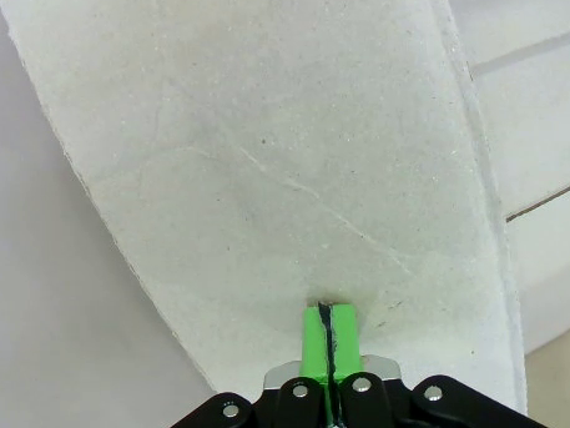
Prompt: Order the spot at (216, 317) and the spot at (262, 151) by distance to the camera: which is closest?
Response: spot at (262, 151)

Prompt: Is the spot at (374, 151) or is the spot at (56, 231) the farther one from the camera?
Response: spot at (56, 231)

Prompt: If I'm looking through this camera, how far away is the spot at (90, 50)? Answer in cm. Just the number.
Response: 12.0

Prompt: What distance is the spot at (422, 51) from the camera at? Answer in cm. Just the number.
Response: 11.3

